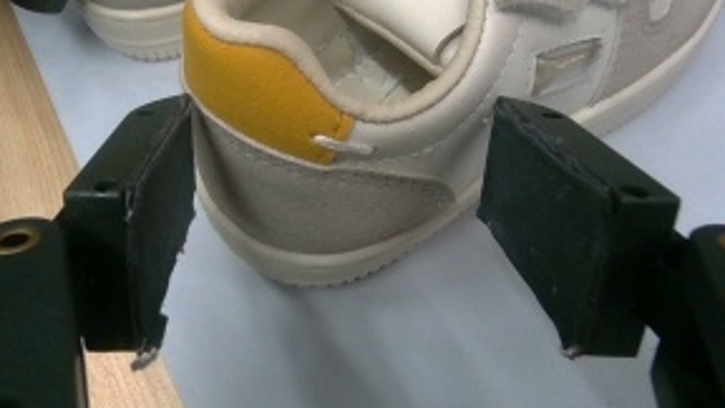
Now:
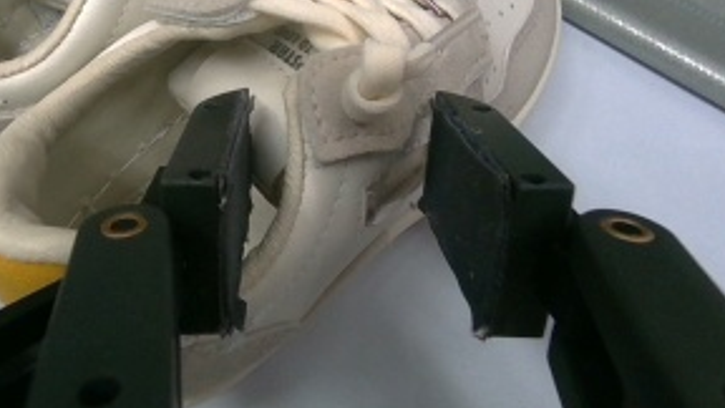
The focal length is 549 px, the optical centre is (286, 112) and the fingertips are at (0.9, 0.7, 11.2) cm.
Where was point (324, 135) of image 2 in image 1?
out of view
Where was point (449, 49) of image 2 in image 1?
out of view
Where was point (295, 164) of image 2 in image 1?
[478, 8]
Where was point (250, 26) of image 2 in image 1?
out of view
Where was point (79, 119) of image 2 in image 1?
out of view
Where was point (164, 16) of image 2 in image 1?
out of view
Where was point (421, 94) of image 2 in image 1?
out of view
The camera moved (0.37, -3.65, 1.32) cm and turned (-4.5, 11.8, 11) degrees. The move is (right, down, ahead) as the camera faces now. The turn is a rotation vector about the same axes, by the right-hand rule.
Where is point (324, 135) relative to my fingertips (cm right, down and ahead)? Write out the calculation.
In image 1: out of view, so can't triangulate
Estimated depth ≈ 8.3 cm
Right of the camera = (x − centre x) × depth ÷ focal length = (324 − 286) × 8.3 ÷ 549 = 0.6 cm
Down from the camera = (y − centre y) × depth ÷ focal length = (135 − 112) × 8.3 ÷ 549 = 0.3 cm
From the fingertips = (right, down, depth) − fingertips = (0.6, 0.3, 8.3) − (0.9, 0.7, 11.2) = (-0.3, -0.4, -2.9) cm
Between the fingers? maybe
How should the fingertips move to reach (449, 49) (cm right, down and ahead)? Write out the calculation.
In image 1: out of view, so can't triangulate
Estimated depth ≈ 10.0 cm
Right of the camera = (x − centre x) × depth ÷ focal length = (449 − 286) × 10.0 ÷ 549 = 3.0 cm
Down from the camera = (y − centre y) × depth ÷ focal length = (49 − 112) × 10.0 ÷ 549 = -1.1 cm
From the fingertips = (right, down, depth) − fingertips = (3.0, -1.1, 10.0) − (0.9, 0.7, 11.2) = (2.1, -1.8, -1.2) cm
Between the fingers? no
